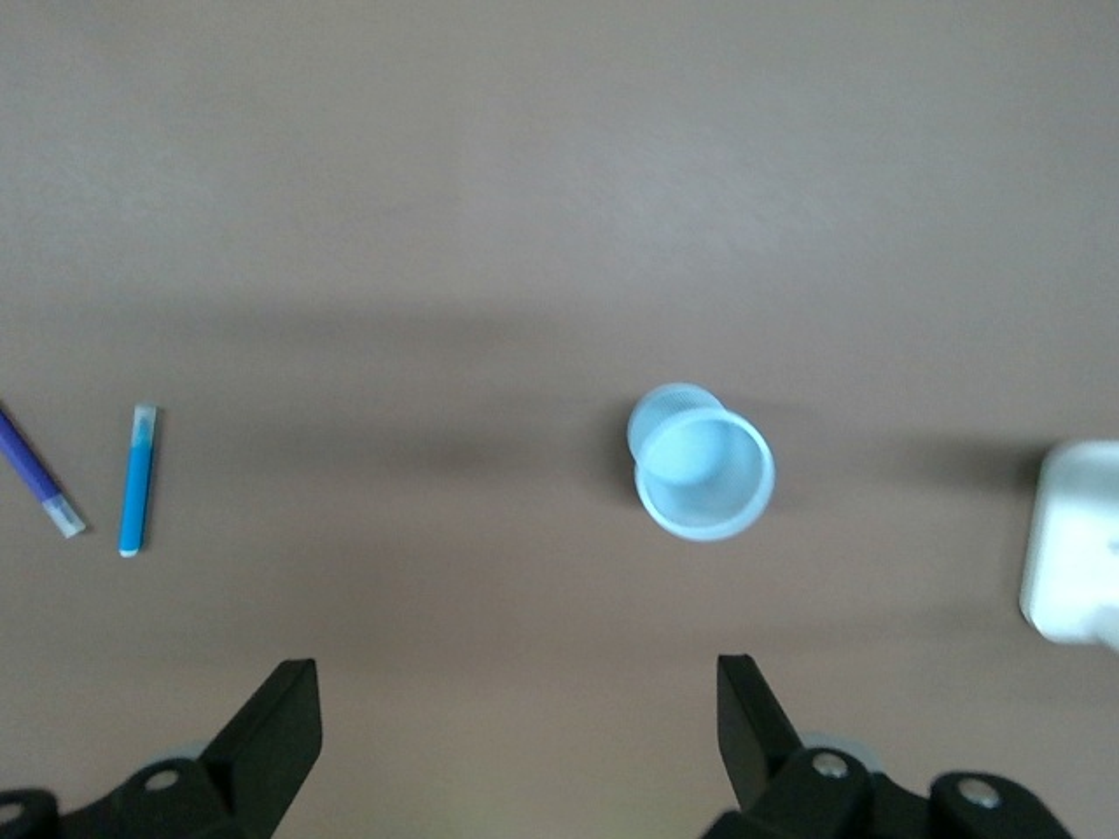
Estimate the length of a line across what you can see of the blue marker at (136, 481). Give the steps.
Real size: about 13.3 cm
Edges: (128, 557), (146, 404)
Size in the image = sqrt((146 - 128)^2 + (557 - 404)^2) = 154 px
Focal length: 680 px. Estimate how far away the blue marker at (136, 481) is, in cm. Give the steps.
Depth = focal length * real size / size in the image = 680 * 13.3 / 154 = 58.7 cm
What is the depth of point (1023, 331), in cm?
51.9
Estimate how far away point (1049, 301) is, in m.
0.513
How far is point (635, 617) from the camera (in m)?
0.585
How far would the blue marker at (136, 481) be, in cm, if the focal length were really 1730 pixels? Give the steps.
Depth = focal length * real size / size in the image = 1730 * 13.3 / 154 = 149.4 cm
